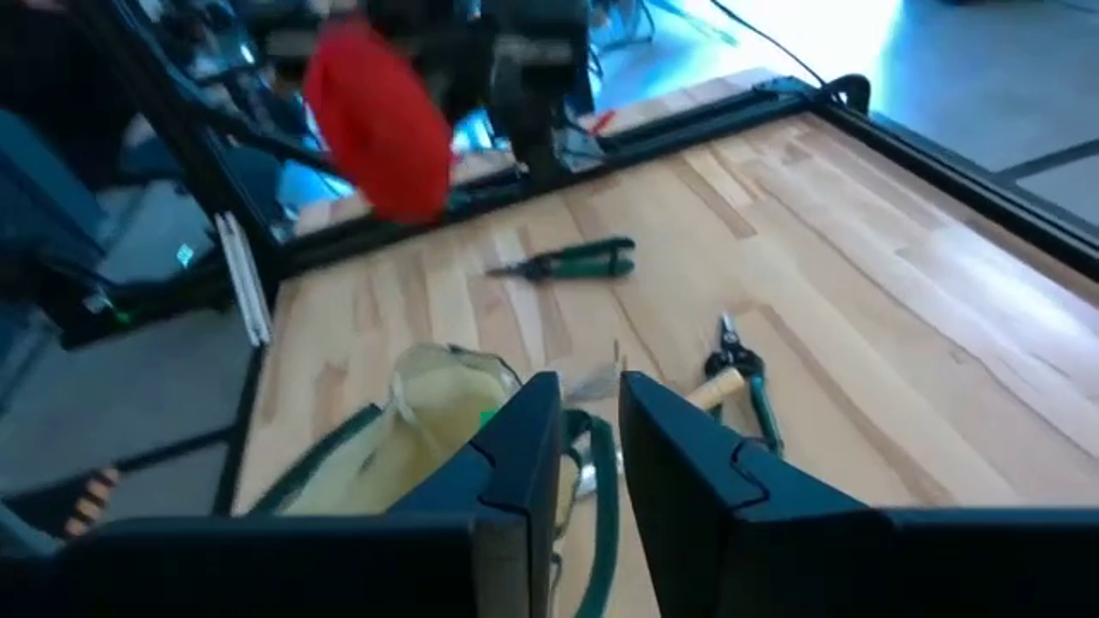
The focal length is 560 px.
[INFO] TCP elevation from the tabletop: 0.29 m.
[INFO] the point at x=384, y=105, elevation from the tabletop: 0.30 m.
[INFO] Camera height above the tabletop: 0.38 m.
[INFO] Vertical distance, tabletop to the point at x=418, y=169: 0.27 m.
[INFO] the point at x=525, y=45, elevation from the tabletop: 0.28 m.
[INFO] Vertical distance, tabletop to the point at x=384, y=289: 0.00 m.
